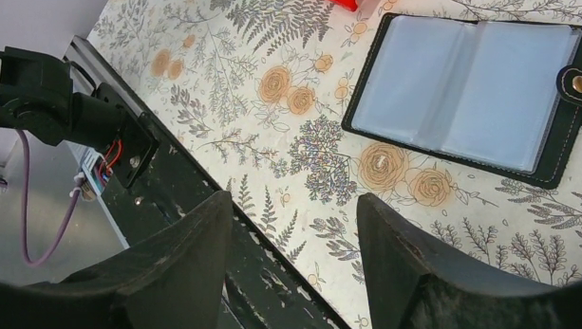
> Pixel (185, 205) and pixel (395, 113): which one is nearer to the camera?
Pixel (395, 113).
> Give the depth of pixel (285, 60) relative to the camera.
Roughly 402 millimeters.
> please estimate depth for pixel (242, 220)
Roughly 382 millimeters.
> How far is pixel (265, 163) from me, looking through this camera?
Roughly 384 millimeters.
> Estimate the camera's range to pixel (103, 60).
Roughly 646 millimeters.
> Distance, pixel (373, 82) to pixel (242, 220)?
Roughly 171 millimeters.
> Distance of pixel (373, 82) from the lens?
Roughly 321 millimeters.
